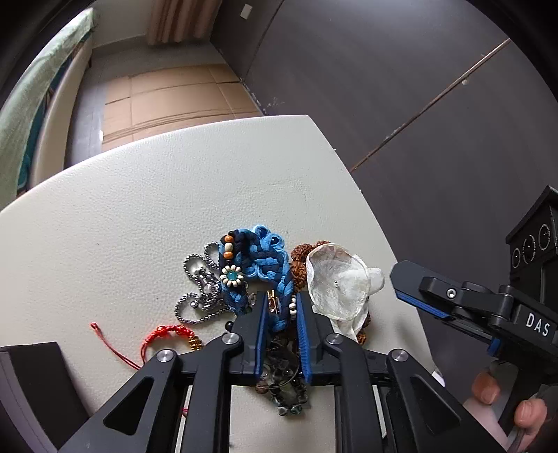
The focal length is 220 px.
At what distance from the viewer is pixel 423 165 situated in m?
0.416

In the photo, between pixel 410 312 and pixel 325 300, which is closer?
pixel 325 300

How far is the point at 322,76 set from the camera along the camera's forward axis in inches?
20.87

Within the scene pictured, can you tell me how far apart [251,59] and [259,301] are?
1115 mm

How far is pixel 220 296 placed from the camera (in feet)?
0.430

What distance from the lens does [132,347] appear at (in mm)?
100

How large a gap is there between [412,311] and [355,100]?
566 millimetres

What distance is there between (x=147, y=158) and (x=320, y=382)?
0.618 feet

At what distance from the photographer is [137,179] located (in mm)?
133

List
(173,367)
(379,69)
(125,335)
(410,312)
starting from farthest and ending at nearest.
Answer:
(379,69) → (410,312) → (125,335) → (173,367)

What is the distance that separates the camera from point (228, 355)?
0.071 metres

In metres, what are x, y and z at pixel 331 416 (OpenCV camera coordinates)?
(0.042, 0.145, 0.132)

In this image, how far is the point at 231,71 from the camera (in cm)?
88.4

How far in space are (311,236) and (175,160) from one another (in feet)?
0.426

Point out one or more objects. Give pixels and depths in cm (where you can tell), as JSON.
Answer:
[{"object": "dark box", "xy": [31, 380]}, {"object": "silver chain", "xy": [199, 296]}, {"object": "blue braided bracelet", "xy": [260, 260]}, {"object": "pale table", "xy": [146, 195], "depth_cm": 13.4}]

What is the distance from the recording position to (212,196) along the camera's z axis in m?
0.155

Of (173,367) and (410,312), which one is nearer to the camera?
(173,367)

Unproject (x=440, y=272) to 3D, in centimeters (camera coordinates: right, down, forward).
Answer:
(43.6, 8.1, 46.1)
